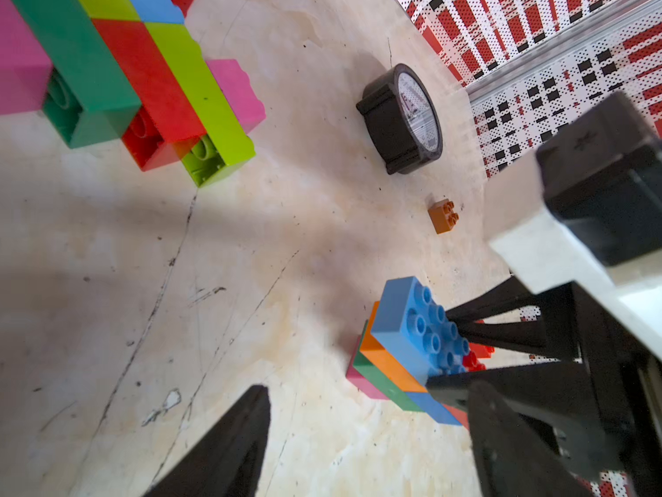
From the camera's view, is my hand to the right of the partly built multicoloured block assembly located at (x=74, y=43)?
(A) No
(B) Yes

B

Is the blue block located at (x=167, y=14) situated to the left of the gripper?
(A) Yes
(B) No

A

